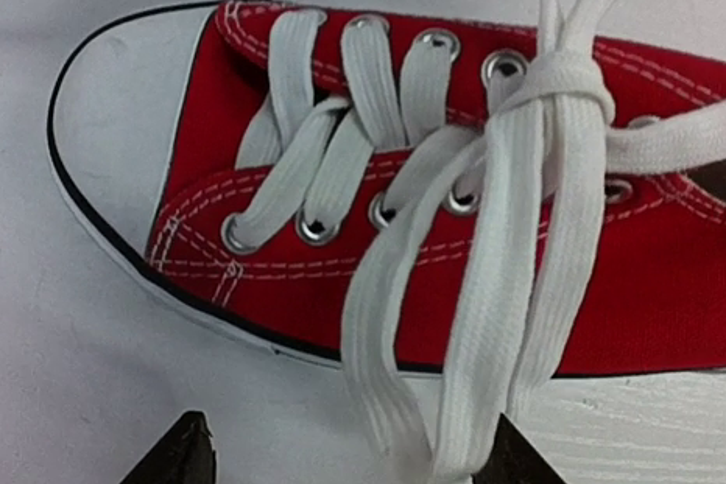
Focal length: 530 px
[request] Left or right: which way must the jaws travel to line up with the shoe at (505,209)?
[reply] Hmm, right.
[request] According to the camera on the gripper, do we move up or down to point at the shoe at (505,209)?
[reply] Camera frame says up.
